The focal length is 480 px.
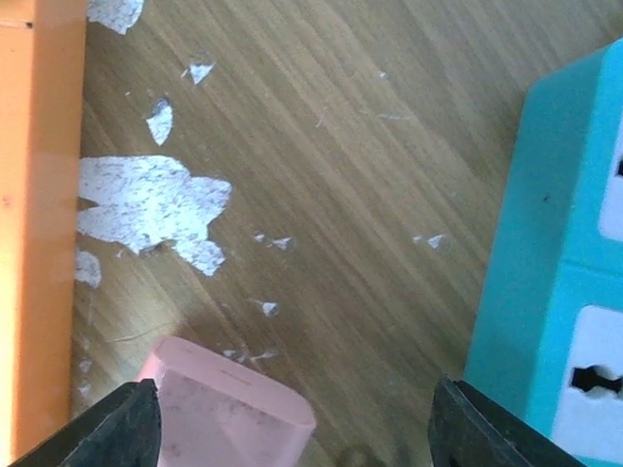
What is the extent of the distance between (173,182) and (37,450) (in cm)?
7.8

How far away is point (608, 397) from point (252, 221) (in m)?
0.096

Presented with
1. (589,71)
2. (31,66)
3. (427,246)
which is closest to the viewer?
(31,66)

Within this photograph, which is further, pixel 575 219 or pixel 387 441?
pixel 387 441

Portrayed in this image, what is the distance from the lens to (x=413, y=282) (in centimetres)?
13.6

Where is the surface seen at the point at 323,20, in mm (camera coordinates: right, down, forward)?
(3, -59, 134)

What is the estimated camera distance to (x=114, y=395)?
0.265 ft

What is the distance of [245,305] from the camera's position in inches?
5.11

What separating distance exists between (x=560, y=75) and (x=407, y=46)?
41 mm

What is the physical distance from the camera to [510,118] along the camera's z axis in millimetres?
141

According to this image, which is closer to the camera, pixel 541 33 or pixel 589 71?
pixel 589 71

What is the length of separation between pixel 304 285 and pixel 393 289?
0.025 m

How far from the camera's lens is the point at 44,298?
4.12 inches

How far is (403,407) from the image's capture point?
0.444 ft

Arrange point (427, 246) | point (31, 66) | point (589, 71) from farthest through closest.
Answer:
point (427, 246)
point (589, 71)
point (31, 66)

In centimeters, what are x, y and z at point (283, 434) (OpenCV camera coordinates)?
(-0.6, 4.4, 10.3)

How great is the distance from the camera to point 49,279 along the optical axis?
0.107m

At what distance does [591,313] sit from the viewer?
11.0 cm

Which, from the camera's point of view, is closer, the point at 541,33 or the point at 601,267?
the point at 601,267

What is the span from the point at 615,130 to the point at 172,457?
122 millimetres

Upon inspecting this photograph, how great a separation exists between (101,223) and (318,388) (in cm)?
7.4

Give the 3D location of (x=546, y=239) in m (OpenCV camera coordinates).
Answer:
(0.056, 0.001, 0.117)

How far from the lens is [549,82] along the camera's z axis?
0.433 ft
